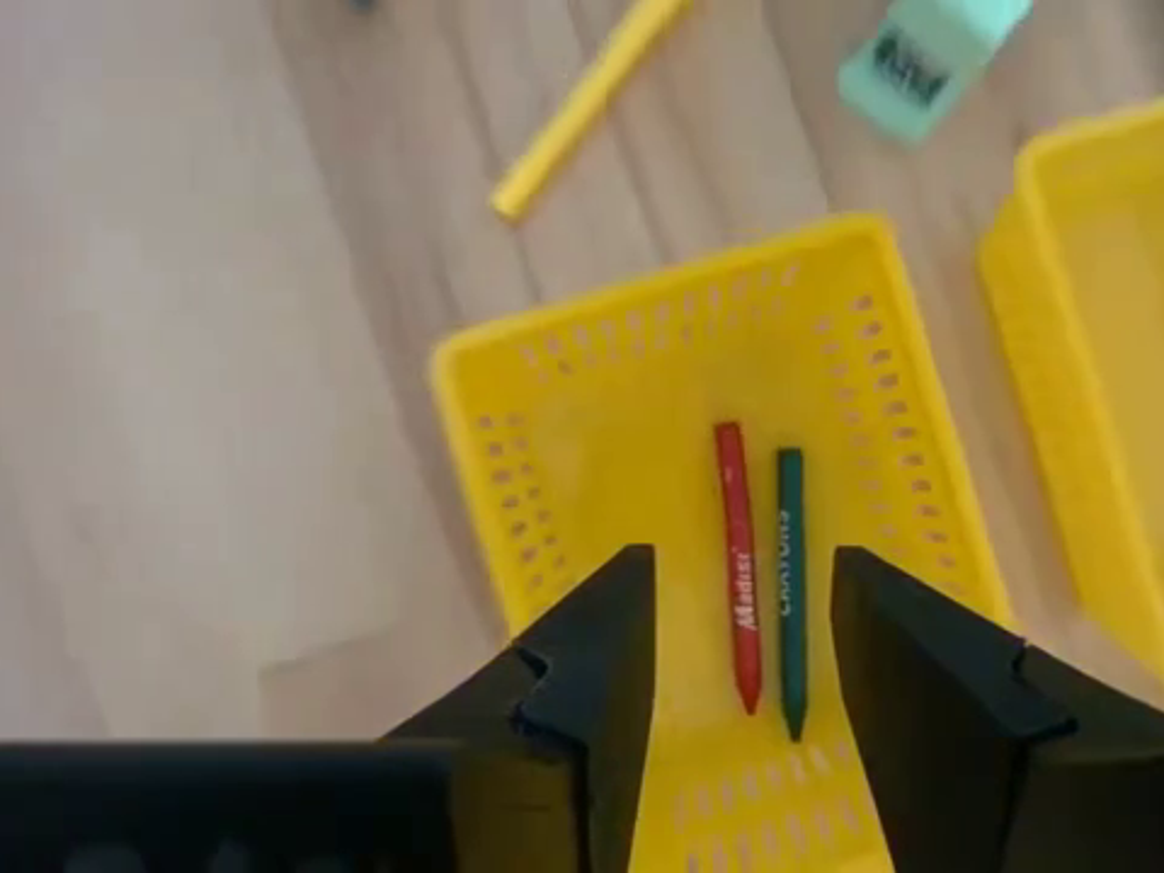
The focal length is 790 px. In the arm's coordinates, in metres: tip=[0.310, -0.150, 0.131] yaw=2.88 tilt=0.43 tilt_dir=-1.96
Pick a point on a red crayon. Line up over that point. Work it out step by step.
Red crayon: at (738, 595)
Spot straight below the gripper: (691, 531)
Gap right in the picture ≈ 0.013 m
Gap up in the picture ≈ -0.018 m
Picture right, in the arm's axes = (cos(yaw), sin(yaw)) = (cos(2.88), sin(2.88)) = (-0.966, 0.259)
Picture up, in the arm's axes = (-sin(yaw), cos(yaw)) = (-0.259, -0.966)
Move = gap right × picture right + gap up × picture up = 0.013 × (-0.966, 0.259) + (-0.018) × (-0.259, -0.966) = (-0.008, 0.021) m
New position = tip + move = (0.310, -0.150) + (-0.008, 0.021) = (0.302, -0.129) m
Length of the move = √((-0.008)² + 0.021²) = 0.022 m
Lined up before moving (within 0.02 m)? 0.022 ≥ 0.02, so no
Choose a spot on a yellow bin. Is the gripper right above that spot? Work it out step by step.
Yellow bin: at (566, 413)
Spot straight below the gripper: (691, 531)
Gap right in the picture ≈ -0.037 m
Gap up in the picture ≈ 0.035 m
Picture right, in the arm's axes = (cos(yaw), sin(yaw)) = (cos(2.88), sin(2.88)) = (-0.966, 0.259)
Picture up, in the arm's axes = (-sin(yaw), cos(yaw)) = (-0.259, -0.966)
Move = gap right × picture right + gap up × picture up = -0.037 × (-0.966, 0.259) + 0.035 × (-0.259, -0.966) = (0.027, -0.043) m
New position = tip + move = (0.310, -0.150) + (0.027, -0.043) = (0.337, -0.193) m
Length of the move = √(0.027² + (-0.043)²) = 0.051 m
Lined up (within 0.02 m)? 0.051 ≥ 0.02, so no
